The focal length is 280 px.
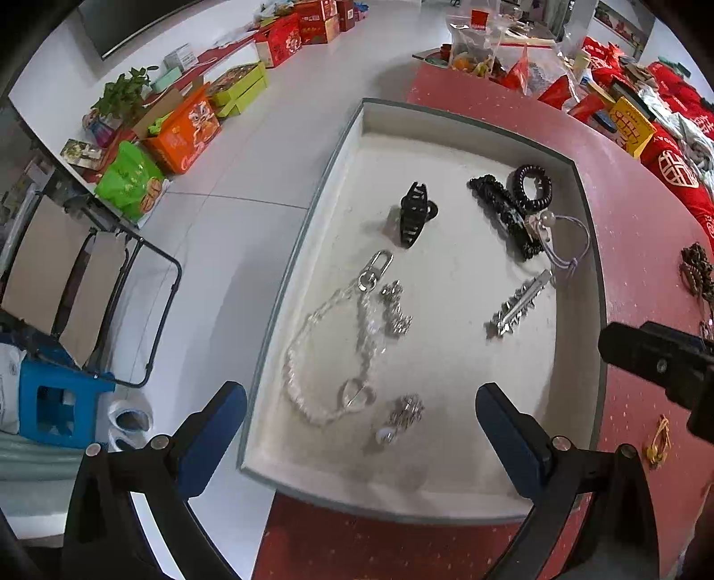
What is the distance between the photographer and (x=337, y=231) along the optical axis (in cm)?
18.8

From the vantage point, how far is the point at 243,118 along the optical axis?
3.523 feet

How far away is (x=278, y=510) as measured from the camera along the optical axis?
0.447 feet

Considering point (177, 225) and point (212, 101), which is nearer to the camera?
point (177, 225)

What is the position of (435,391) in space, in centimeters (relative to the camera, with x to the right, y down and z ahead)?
(4.5, 5.1, 15.5)

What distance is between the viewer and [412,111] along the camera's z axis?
0.636 ft

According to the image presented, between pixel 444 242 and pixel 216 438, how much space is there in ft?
0.575

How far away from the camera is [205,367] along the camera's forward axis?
0.714 m

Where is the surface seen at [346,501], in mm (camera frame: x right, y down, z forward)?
(-7, 101, 116)

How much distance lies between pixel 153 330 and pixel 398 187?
94.9 centimetres

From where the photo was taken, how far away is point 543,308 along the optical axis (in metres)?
0.168

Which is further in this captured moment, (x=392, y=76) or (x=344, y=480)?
(x=392, y=76)

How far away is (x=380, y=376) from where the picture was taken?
0.520 ft

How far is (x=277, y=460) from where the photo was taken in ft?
0.456

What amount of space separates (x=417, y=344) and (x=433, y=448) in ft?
0.214

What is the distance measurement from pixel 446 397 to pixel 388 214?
0.130 m

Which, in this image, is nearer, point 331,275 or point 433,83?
point 331,275

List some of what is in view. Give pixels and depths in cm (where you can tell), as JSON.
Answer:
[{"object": "blue stool", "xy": [58, 402]}, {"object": "black spiral tie", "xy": [533, 185]}, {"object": "clear bead necklace", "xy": [321, 353]}, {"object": "silver hair clip", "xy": [520, 306], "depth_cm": 16.6}, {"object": "purple hair tie", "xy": [569, 243]}, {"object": "white tray", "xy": [446, 134], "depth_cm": 20.5}]
